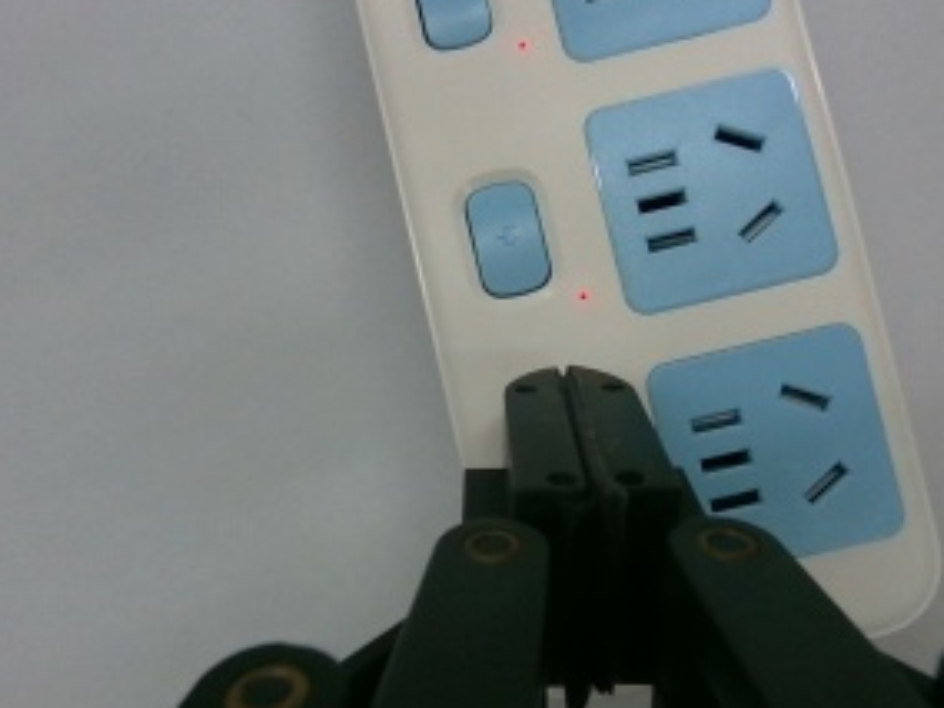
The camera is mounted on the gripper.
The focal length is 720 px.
In the real world, how wide is the blue rocker switch? Roughly is fine. Reply in plain English.
Side to side, the width of the blue rocker switch is about 1 centimetre.
Could you tell me how long the blue rocker switch is in the real world? Roughly is fine. Reply in plain English.
Tip to tip, the blue rocker switch measures about 2 centimetres.
how far away is the small red light from the camera in this shot
Roughly is fine. Reply in plain English.
The small red light appears at a camera distance of 11 centimetres.
How far into the scene is the blue rocker switch, counting from the camera? Roughly is fine. Reply in plain English.
As far as I can tell, the blue rocker switch is 12 centimetres from the camera.
